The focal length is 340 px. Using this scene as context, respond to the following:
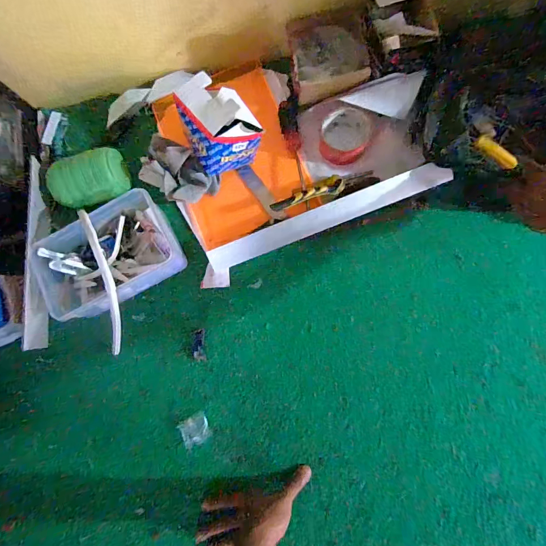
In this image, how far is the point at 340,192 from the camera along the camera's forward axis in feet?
1.976

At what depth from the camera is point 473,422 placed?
55.7 cm

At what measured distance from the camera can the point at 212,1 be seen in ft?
1.909

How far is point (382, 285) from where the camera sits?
606 millimetres

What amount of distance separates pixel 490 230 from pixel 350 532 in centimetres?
53.5

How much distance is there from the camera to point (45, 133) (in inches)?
26.79

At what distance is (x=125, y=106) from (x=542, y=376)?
0.877m

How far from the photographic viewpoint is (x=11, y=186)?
25.18 inches

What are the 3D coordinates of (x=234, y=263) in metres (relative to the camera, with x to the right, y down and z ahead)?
(-0.072, -0.018, 0.621)

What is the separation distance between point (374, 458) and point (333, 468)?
0.068m

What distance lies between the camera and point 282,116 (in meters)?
0.644

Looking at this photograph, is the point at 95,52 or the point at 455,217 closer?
the point at 455,217

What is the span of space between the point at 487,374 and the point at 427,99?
45.6 cm

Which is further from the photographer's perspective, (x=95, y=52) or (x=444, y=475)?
(x=95, y=52)

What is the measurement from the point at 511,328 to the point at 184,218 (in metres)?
0.594

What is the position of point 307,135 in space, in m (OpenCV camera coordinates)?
(0.064, -0.256, 0.638)

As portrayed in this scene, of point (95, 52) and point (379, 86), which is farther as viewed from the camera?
point (95, 52)

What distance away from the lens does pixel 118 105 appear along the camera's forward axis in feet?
2.190

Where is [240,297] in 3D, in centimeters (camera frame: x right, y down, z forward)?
(-5.9, 4.5, 62.2)

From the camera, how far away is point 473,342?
0.579 m

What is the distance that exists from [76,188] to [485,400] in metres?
0.782
